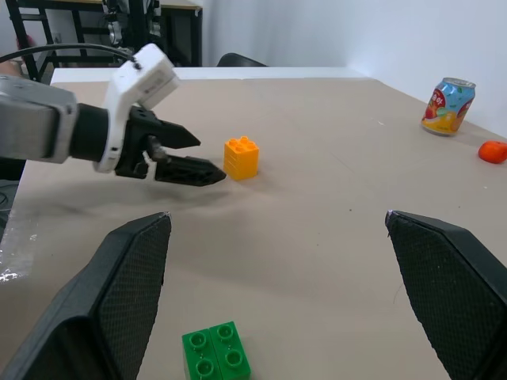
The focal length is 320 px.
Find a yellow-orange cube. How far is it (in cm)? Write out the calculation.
Position in the image: (240, 150)
Edges: (240, 179), (242, 136)
Size in pixels = sqrt((242 - 240)**2 + (179 - 136)**2) = 43 px
Actual size ~ 4.8 cm
Distance from the camera = focal length * actual size / size in pixels = 320 * 4.8 / 43 = 35.7 cm
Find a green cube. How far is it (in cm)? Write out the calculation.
Position in the image: (231, 358)
Edges: (217, 357), (242, 349)
Size in pixels = sqrt((242 - 217)**2 + (357 - 349)**2) = 26 px
Actual size ~ 1.4 cm
Distance from the camera = focal length * actual size / size in pixels = 320 * 1.4 / 26 = 17.2 cm
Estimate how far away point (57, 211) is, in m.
0.292
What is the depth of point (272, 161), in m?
0.410
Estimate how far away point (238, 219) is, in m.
0.308
